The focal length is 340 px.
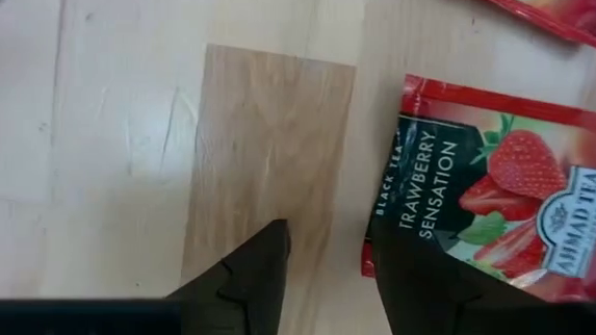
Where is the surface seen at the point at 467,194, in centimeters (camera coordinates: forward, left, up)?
(9.5, -4.8, -0.8)

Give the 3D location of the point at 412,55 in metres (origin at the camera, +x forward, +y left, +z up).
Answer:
(0.096, -0.033, 0.032)

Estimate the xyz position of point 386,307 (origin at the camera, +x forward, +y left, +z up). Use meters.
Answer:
(0.091, -0.024, -0.038)

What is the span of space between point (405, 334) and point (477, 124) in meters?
0.059

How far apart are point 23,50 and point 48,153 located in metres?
0.029

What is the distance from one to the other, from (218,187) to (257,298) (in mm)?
43

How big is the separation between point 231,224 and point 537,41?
10.4cm

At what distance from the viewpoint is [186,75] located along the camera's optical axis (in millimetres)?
97

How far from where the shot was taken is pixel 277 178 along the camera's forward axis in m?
0.101

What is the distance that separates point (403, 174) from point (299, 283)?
47mm

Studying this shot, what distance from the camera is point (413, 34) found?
0.096 metres

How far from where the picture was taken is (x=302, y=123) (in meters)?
0.099

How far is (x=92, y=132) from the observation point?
9.9cm

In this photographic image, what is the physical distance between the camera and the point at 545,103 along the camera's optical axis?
9.3cm

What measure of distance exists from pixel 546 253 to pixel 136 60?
0.429ft

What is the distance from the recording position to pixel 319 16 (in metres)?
0.095

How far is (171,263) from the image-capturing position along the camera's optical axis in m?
0.104

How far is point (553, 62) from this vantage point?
9.7cm
